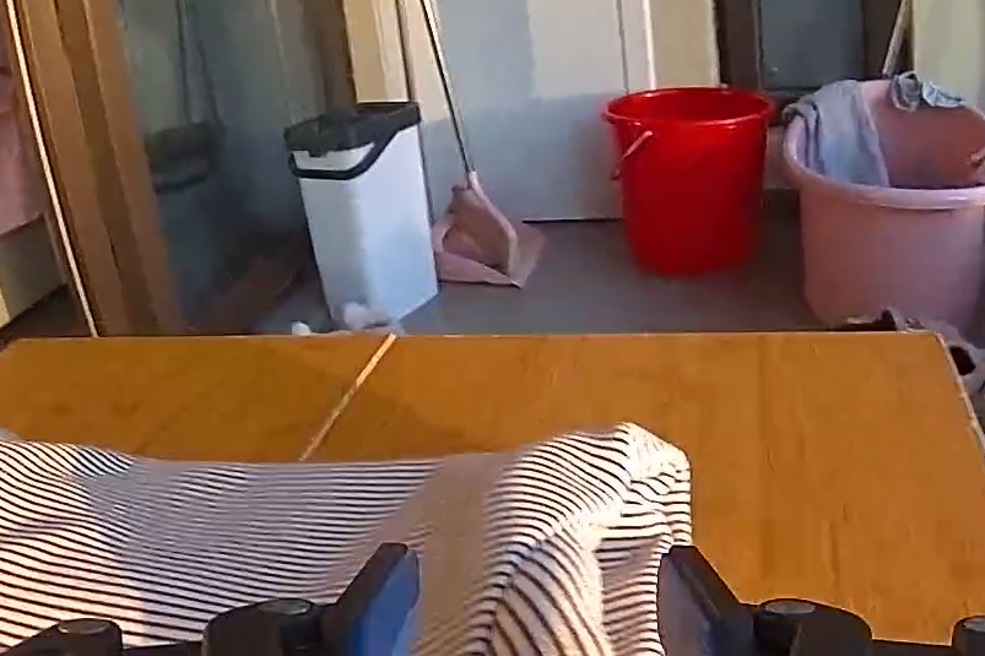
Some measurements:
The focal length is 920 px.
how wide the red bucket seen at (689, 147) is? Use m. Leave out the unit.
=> 0.27
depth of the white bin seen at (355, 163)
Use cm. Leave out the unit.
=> 152
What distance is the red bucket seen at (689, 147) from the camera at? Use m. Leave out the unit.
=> 1.61
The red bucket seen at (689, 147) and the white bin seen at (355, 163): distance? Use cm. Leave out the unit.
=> 59
